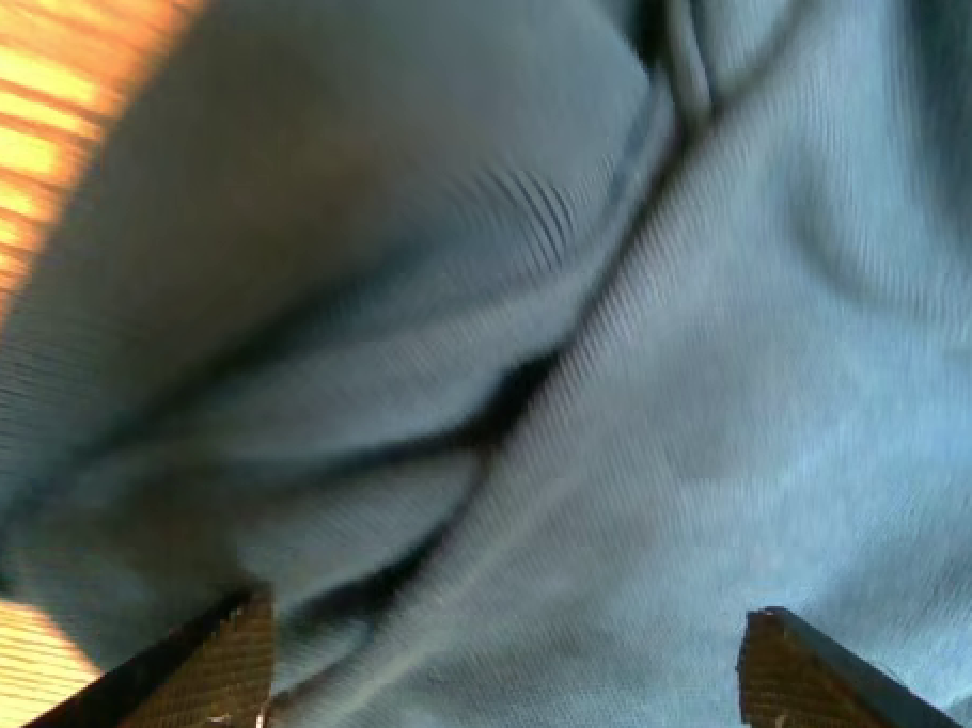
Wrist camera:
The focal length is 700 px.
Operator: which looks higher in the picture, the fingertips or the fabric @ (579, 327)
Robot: The fabric @ (579, 327)
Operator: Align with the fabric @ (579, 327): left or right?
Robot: Right
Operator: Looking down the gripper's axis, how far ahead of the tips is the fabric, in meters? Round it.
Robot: ~0.05 metres
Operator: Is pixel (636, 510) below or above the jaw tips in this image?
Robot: Above
